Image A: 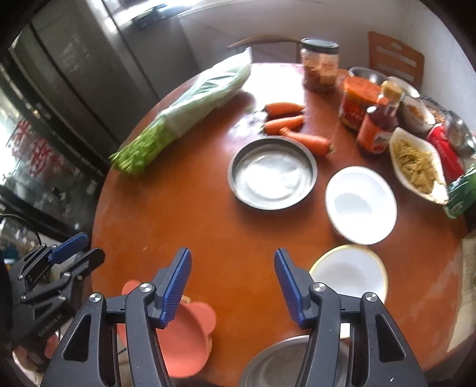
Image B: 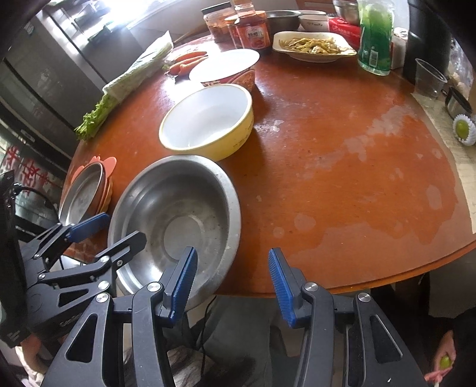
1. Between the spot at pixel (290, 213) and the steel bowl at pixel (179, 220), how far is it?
12 cm
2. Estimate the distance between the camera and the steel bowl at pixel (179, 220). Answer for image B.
19 cm
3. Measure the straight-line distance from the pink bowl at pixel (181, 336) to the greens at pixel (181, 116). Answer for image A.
40 cm
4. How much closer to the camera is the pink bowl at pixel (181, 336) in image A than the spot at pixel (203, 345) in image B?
11 cm
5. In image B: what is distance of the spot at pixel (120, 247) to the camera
13 cm
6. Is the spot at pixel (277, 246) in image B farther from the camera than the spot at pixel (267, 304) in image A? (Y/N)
N
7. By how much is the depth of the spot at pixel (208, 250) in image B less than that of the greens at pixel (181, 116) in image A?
16 cm
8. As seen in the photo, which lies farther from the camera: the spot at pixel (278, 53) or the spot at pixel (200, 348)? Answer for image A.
the spot at pixel (278, 53)
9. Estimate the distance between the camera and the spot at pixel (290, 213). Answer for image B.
16 cm
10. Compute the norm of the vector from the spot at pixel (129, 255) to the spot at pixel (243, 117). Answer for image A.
37 cm
